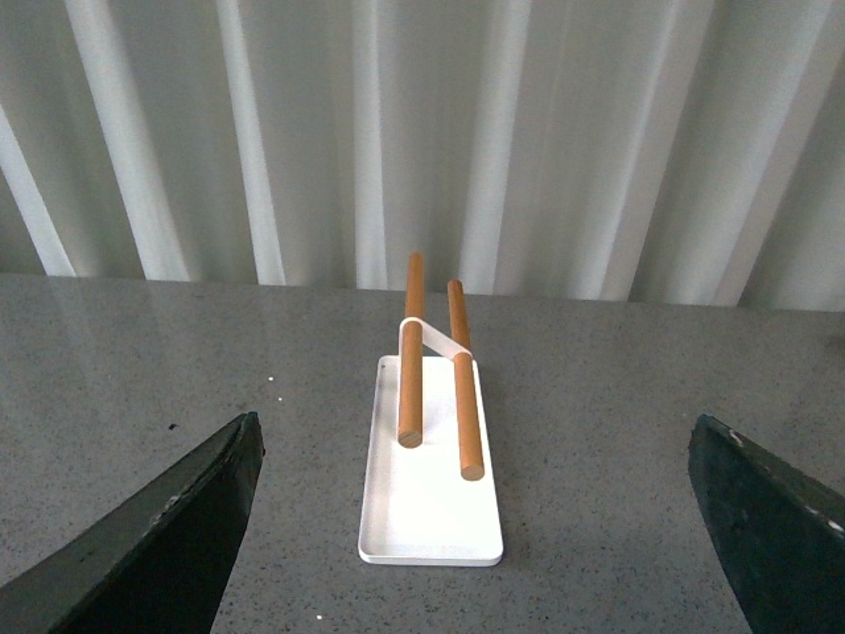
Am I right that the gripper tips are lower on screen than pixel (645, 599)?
no

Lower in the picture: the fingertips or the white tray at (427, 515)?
the white tray at (427, 515)

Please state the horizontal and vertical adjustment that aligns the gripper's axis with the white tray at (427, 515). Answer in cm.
left: 0.4 centimeters; down: 26.4 centimeters

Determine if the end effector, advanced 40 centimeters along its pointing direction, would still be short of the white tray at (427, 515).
no

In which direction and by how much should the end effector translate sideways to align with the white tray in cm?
left: 0.4 centimeters

